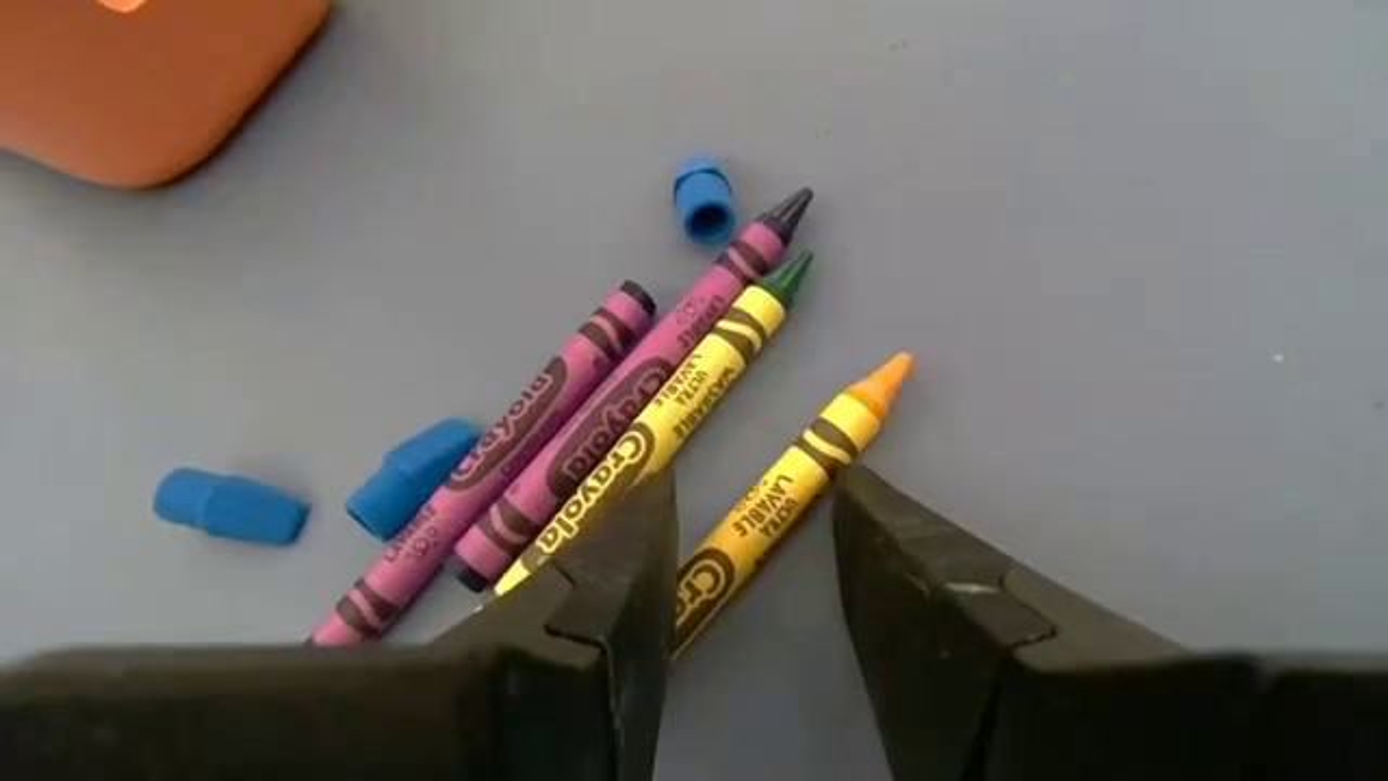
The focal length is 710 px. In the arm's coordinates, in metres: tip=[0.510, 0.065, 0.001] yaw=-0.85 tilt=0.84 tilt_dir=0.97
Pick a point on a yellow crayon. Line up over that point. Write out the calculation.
Yellow crayon: at (705, 372)
Spot straight below the gripper: (764, 507)
Gap right in the image ≈ -0.008 m
Gap up in the image ≈ 0.023 m
Image right, in the arm's axes = (cos(yaw), sin(yaw)) = (cos(-0.85), sin(-0.85)) = (0.660, -0.751)
Image up, in the arm's axes = (-sin(yaw), cos(yaw)) = (0.751, 0.660)
Move = gap right · image right + gap up · image up = -0.008 · (0.660, -0.751) + 0.023 · (0.751, 0.660) = (0.012, 0.021) m
New position = tip + move = (0.510, 0.065) + (0.012, 0.021) = (0.522, 0.086) m
Distance to move = √(0.012² + 0.021²) = 0.024 m
Lined up before the move (within 0.02 m)? 0.024 ≥ 0.02, so no
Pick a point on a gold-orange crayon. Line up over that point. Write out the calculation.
Gold-orange crayon: at (792, 478)
Spot straight below the gripper: (764, 507)
Gap right in the image ≈ 0.005 m
Gap up in the image ≈ 0.004 m
Image right, in the arm's axes = (cos(yaw), sin(yaw)) = (cos(-0.85), sin(-0.85)) = (0.660, -0.751)
Image up, in the arm's axes = (-sin(yaw), cos(yaw)) = (0.751, 0.660)
Move = gap right · image right + gap up · image up = 0.005 · (0.660, -0.751) + 0.004 · (0.751, 0.660) = (0.006, -0.001) m
New position = tip + move = (0.510, 0.065) + (0.006, -0.001) = (0.516, 0.064) m
Distance to move = √(0.006² + (-0.001)²) = 0.006 m
Lined up before the move (within 0.02 m)? 0.006 < 0.02, so yes
